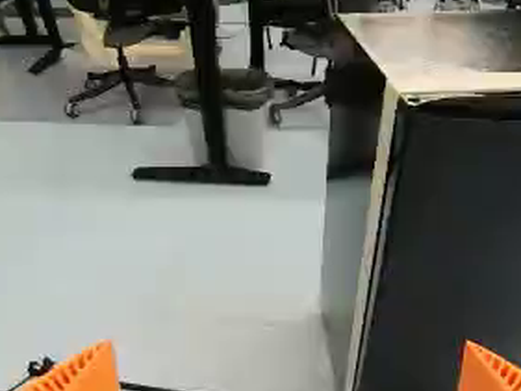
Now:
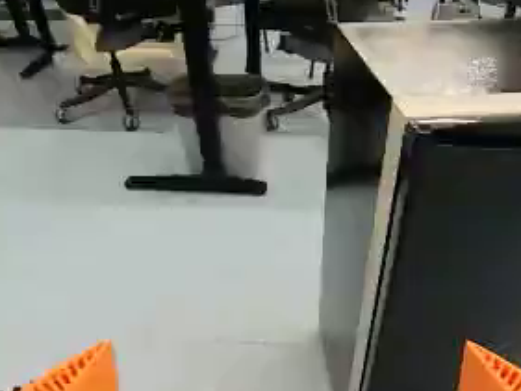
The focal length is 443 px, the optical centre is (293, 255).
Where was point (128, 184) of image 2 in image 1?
[136, 175]
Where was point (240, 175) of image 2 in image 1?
[244, 166]
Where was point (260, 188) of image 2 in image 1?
[264, 178]
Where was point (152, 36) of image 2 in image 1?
[159, 32]
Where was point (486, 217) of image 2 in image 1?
[471, 185]
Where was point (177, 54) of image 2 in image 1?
[182, 51]
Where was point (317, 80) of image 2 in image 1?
[319, 76]
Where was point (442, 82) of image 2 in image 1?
[434, 63]
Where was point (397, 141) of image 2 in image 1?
[390, 118]
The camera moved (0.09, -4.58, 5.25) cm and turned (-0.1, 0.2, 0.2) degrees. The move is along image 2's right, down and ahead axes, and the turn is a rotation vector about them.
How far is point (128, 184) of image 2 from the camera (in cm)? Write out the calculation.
Same point in image 1: (136, 175)
Lens distortion: small
Without the rotation = (136, 175) rotated by (0.1, -0.2, -0.2) degrees = (134, 175)
Disparity in y = 175 - 184 = -9 px, too small to triangulate
Estimated depth: about 174.4 cm
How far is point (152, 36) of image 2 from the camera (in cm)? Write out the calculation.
Same point in image 1: (159, 32)
Lens distortion: small
Without the rotation = (159, 32) rotated by (0.1, -0.2, -0.2) degrees = (156, 31)
Disparity in y = 31 - 36 = -5 px, too small to triangulate
Estimated depth: about 203.5 cm
